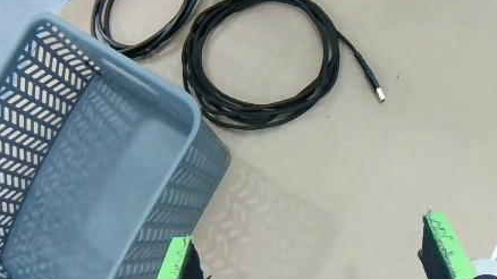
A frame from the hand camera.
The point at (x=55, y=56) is 8 cm above the tabletop.
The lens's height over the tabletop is 39 cm.
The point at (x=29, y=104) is 7 cm above the tabletop.
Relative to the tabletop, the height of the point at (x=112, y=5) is 0 cm.
